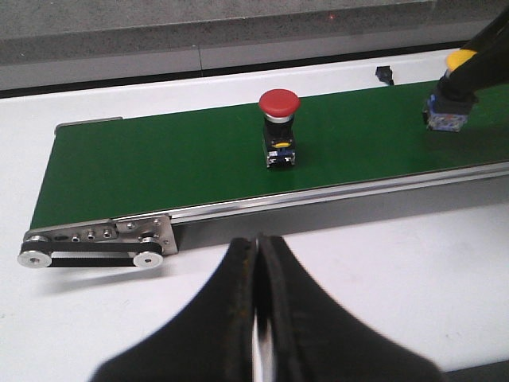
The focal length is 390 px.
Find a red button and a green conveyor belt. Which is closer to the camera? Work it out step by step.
Red button: pixel (278, 103), depth: about 35.2 cm
Green conveyor belt: pixel (112, 169), depth: about 41.2 cm
Depths: 35.2 < 41.2
Closer: red button
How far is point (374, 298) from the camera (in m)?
0.376
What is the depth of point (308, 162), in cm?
40.7
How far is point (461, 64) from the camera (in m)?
0.329
